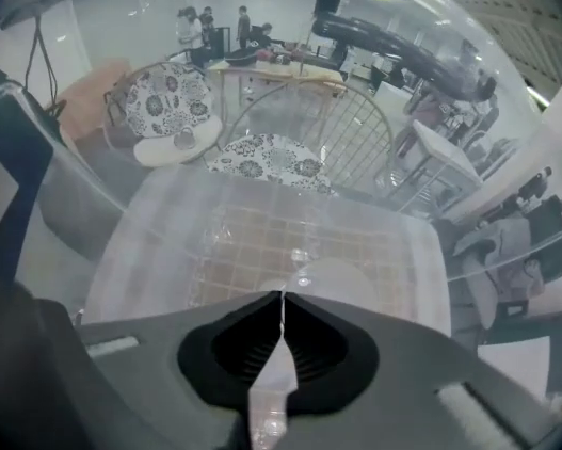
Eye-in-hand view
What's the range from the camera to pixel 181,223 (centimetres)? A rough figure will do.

23 cm

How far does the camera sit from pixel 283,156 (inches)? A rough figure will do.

22 in

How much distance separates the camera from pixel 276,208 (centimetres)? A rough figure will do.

26 cm

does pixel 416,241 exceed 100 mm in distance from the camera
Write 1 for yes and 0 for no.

1

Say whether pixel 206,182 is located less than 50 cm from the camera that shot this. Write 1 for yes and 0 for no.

1

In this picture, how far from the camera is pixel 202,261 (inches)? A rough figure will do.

8 in

